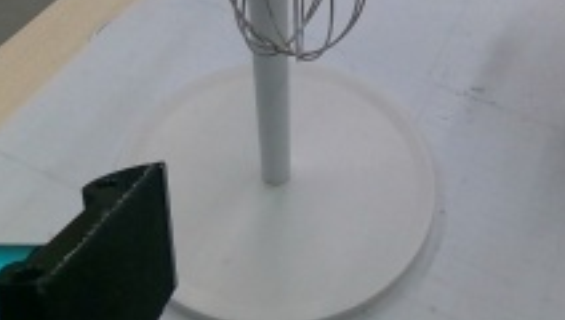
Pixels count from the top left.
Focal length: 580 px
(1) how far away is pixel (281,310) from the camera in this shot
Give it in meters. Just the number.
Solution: 0.322
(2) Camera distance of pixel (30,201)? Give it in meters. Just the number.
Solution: 0.384
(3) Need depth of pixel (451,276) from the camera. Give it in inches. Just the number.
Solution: 13.6
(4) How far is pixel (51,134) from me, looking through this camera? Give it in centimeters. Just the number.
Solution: 41.8
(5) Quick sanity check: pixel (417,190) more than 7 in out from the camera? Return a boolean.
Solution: true
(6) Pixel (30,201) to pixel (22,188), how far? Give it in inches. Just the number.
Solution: 0.5
